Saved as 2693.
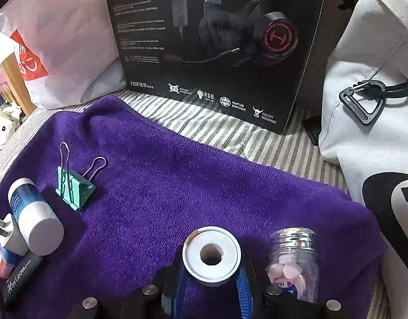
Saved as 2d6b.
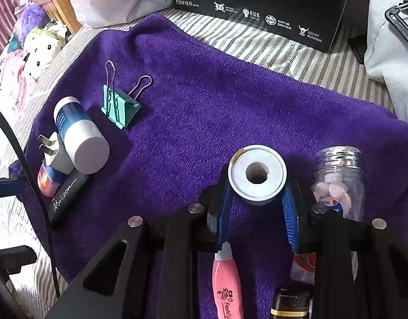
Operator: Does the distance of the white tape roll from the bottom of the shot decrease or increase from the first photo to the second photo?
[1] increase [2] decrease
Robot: 1
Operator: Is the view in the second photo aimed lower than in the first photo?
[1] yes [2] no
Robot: 1
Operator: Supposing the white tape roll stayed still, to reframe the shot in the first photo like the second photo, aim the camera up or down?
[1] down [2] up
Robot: 1
